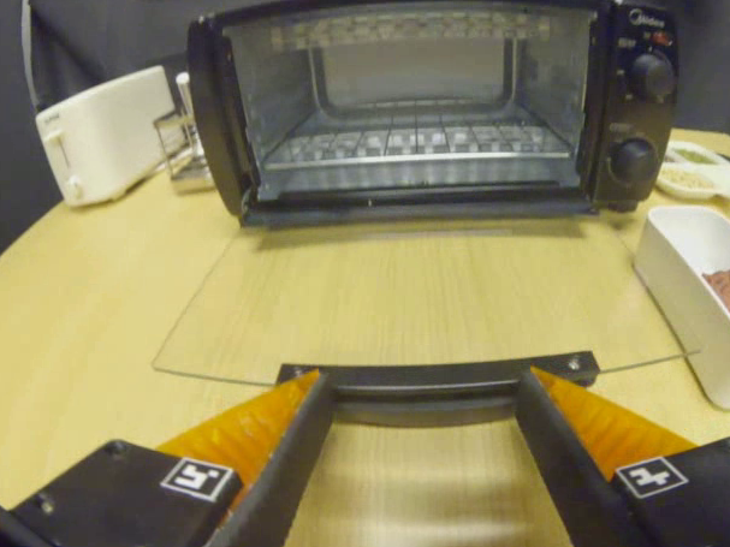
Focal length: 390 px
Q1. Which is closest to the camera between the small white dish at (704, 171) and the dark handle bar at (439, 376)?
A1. dark handle bar

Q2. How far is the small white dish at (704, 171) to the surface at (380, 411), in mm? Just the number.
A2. 420

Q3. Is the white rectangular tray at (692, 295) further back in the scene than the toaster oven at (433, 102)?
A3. no

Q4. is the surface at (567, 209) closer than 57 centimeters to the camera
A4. yes

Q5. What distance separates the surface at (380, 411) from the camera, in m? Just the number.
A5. 0.157

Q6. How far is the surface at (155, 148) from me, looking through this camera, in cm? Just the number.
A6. 47.6

